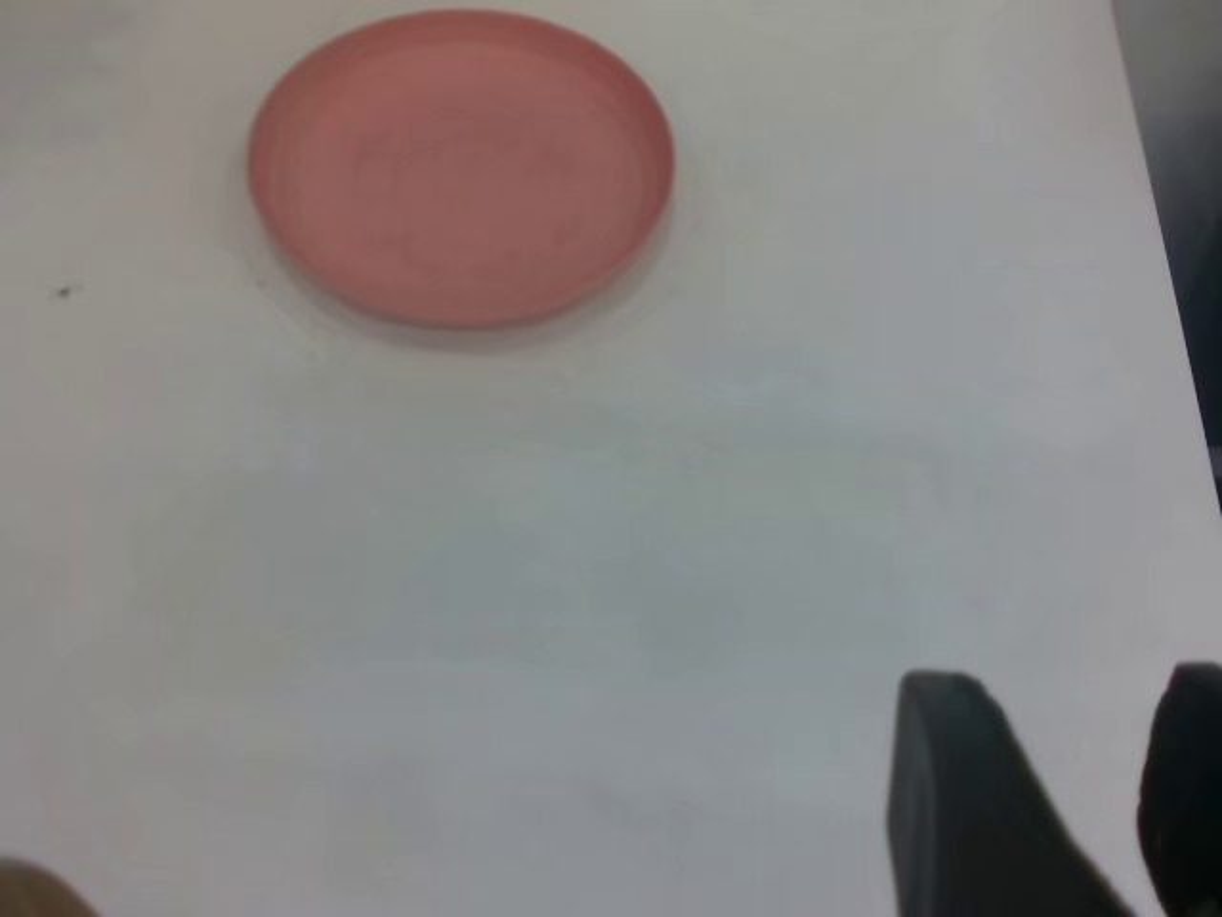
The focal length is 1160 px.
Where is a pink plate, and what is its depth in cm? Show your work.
Location: (464, 170)
Opposite edges: (249, 169), (673, 169)
Apparent size = 673 - 249 = 424 px
Real size: about 20.1 cm
Distance from the camera = focal length * real size / apparent size = 1160 * 20.1 / 424 = 55.0 cm
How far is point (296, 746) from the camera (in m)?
0.427
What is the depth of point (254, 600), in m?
0.455
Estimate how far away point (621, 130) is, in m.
0.585
